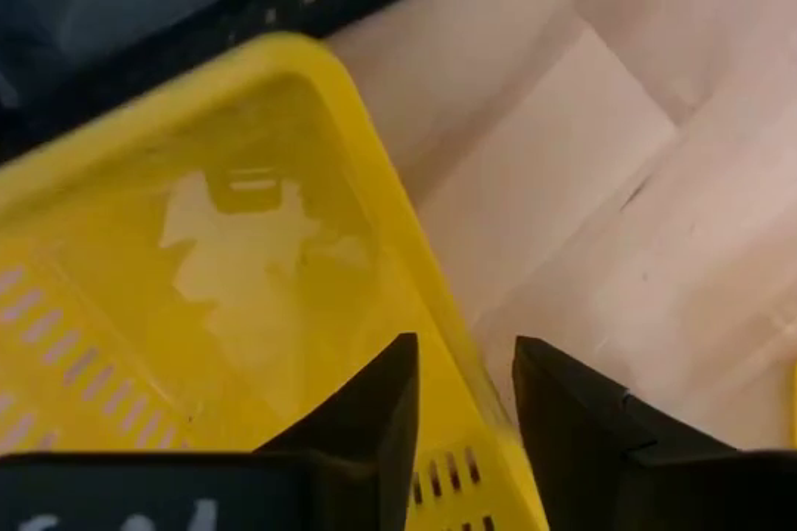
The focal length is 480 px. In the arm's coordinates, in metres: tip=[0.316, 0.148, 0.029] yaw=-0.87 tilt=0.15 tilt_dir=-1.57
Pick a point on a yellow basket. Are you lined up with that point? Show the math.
Yellow basket: at (198, 270)
Spot straight below the gripper: (448, 278)
Gap right in the picture ≈ -0.067 m
Gap up in the picture ≈ 0.009 m
Picture right, in the arm's axes = (cos(yaw), sin(yaw)) = (cos(-0.87), sin(-0.87)) = (0.645, -0.764)
Picture up, in the arm's axes = (-sin(yaw), cos(yaw)) = (0.764, 0.645)
Move = gap right × picture right + gap up × picture up = -0.067 × (0.645, -0.764) + 0.009 × (0.764, 0.645) = (-0.036, 0.057) m
Goal = tip + move = (0.316, 0.148) + (-0.036, 0.057) = (0.280, 0.205) m
Length of the move = √((-0.036)² + 0.057²) = 0.067 m
Lined up (within 0.02 m)? 0.067 ≥ 0.02, so no
